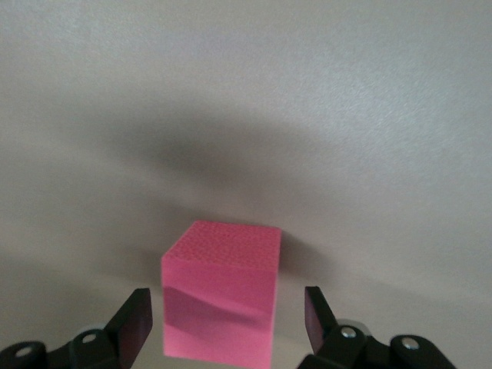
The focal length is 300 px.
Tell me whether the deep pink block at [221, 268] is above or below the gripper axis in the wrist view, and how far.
22 millimetres up in the wrist view.

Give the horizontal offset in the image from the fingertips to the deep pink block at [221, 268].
That's 2 millimetres left.

